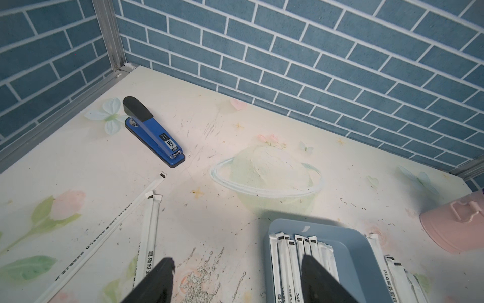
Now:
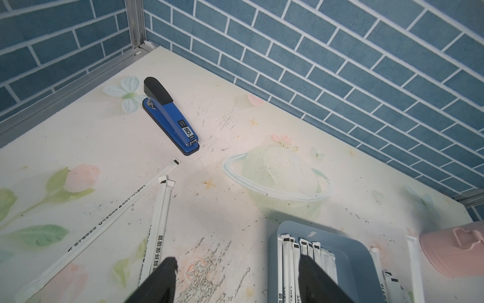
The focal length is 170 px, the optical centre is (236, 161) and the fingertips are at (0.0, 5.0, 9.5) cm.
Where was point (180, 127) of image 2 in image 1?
[162, 140]
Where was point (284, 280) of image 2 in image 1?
[282, 279]
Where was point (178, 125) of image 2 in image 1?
[160, 139]
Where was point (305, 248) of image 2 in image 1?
[302, 244]
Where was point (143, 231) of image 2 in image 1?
[132, 249]
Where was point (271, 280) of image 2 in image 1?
[268, 281]
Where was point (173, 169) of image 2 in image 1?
[160, 183]
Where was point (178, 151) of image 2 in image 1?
[164, 165]
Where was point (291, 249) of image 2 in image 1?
[286, 247]
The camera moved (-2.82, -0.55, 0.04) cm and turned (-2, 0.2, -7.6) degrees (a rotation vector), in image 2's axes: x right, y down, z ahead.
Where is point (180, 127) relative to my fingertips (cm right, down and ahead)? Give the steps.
In image 1: (162, 140)
Lens distortion: small
Corrected for the turn = (162, 140) rotated by (2, -0.2, 7.6) degrees = (165, 124)
Shift in x = 165 − 180 = -15 px
Pixels from centre = 165 − 236 = -71 px
Depth = (focal length × move right − pixels from centre × move ahead) / shift = (170 × (-2.82) − (-71) × 0.04) / (-15) = (-479.4 − (-2.84)) / (-15) = -476.56 / (-15) = 31.8 cm
Right of the camera ≈ -10.5 cm
Down from the camera ≈ -6.0 cm
From the fingertips = (right, down, depth) − fingertips = (-10.5, -6.0, 31.8) − (0.0, 5.0, 9.5) = (-10.5, -11.0, 22.3) cm
If I closed now, would that point be between the fingertips? no
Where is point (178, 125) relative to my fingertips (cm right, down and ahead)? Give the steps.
In image 1: (160, 139)
Lens distortion: small
Corrected for the turn = (160, 139) rotated by (2, -0.2, 7.6) degrees = (163, 123)
Shift in x = 163 − 178 = -15 px
Pixels from centre = 163 − 236 = -73 px
Depth = (focal length × move right − pixels from centre × move ahead) / shift = (170 × (-2.82) − (-73) × 0.04) / (-15) = (-479.4 − (-2.92)) / (-15) = -476.48 / (-15) = 31.8 cm
Right of the camera ≈ -10.9 cm
Down from the camera ≈ -6.3 cm
From the fingertips = (right, down, depth) − fingertips = (-10.9, -6.3, 31.8) − (0.0, 5.0, 9.5) = (-10.9, -11.3, 22.3) cm
If I closed now, would that point be between the fingertips? no
